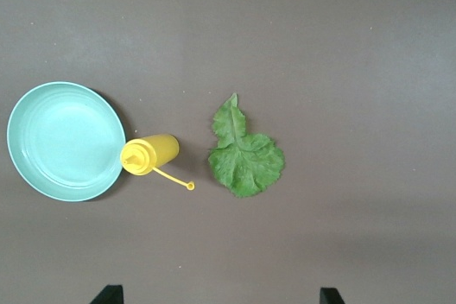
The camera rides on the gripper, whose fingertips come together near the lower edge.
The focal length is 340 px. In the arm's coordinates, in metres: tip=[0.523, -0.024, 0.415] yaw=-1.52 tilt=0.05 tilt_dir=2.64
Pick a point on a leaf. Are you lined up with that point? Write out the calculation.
Leaf: at (247, 162)
Going straight down, the gripper lands at: (244, 169)
Offset right in the picture ≈ 0.005 m
Offset up in the picture ≈ 0.013 m
Picture right, in the arm's axes = (cos(yaw), sin(yaw)) = (cos(-1.52), sin(-1.52)) = (0.051, -0.999)
Picture up, in the arm's axes = (-sin(yaw), cos(yaw)) = (0.999, 0.051)
Move = offset right × picture right + offset up × picture up = 0.005 × (0.051, -0.999) + 0.013 × (0.999, 0.051) = (0.013, -0.004) m
New position = tip + move = (0.523, -0.024) + (0.013, -0.004) = (0.536, -0.028) m
Distance to move = √(0.013² + (-0.004)²) = 0.014 m
Lined up (within 0.02 m)? 0.014 < 0.02, so yes
